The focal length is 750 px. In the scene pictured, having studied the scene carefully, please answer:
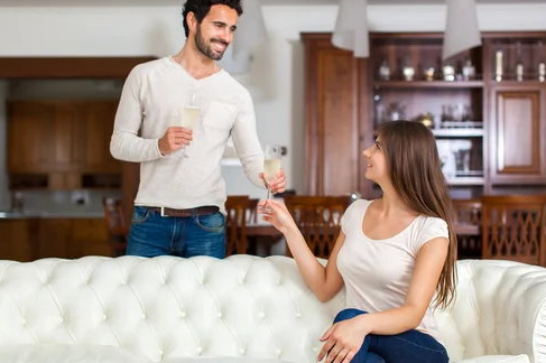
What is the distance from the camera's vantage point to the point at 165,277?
2.47 m

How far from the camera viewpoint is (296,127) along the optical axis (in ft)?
21.4

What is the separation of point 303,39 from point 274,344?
4202mm

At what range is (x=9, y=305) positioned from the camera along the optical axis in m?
2.42

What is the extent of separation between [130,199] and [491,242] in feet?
10.8

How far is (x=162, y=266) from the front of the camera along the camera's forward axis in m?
2.48

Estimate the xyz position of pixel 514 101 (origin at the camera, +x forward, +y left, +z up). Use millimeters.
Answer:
(6153, -1985, 660)

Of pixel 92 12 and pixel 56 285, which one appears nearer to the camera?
pixel 56 285

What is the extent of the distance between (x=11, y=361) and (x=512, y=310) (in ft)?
4.73

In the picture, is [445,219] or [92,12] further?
[92,12]

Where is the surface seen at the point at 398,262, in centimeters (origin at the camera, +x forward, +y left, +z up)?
(208, -35, -23)

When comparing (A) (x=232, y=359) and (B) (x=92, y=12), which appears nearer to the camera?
(A) (x=232, y=359)

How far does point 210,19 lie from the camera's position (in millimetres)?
2533

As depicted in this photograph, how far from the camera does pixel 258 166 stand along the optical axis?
2.66 metres

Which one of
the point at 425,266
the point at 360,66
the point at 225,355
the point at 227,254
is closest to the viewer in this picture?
the point at 425,266

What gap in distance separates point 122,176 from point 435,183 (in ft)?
15.9

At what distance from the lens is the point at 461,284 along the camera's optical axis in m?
2.41

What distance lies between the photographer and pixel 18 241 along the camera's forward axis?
7.74 meters

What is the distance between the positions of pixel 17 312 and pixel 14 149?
6488 millimetres

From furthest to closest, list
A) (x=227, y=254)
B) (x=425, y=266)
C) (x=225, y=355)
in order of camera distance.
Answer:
(x=227, y=254) > (x=225, y=355) > (x=425, y=266)

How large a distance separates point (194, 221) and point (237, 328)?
1.33ft

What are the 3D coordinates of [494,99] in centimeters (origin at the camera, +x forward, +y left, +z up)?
(613, -182, 68)

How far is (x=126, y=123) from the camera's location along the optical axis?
258 centimetres
